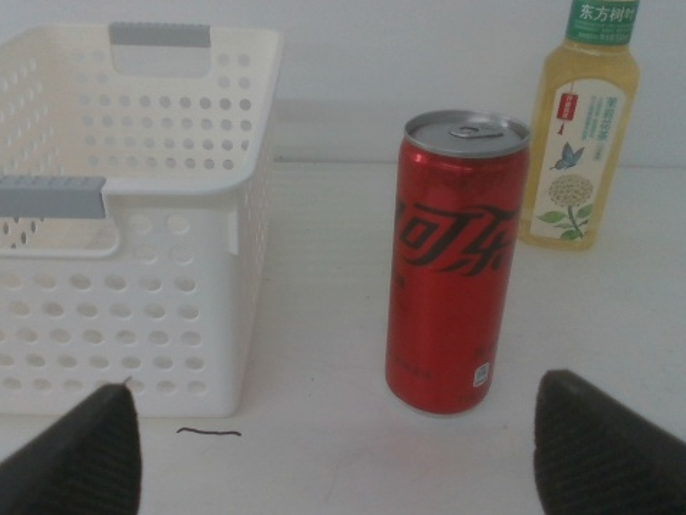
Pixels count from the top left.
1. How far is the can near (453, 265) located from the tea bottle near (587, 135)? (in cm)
20 centimetres.
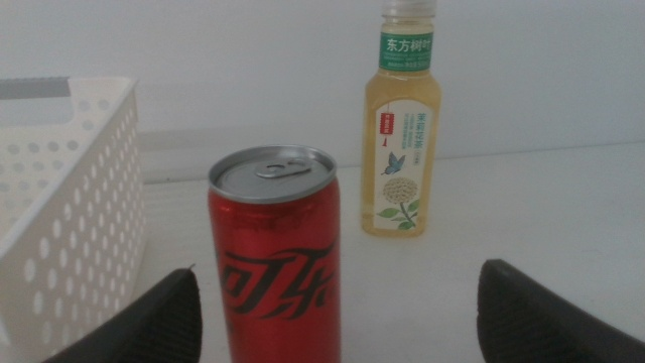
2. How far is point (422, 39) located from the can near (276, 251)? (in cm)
21 centimetres.
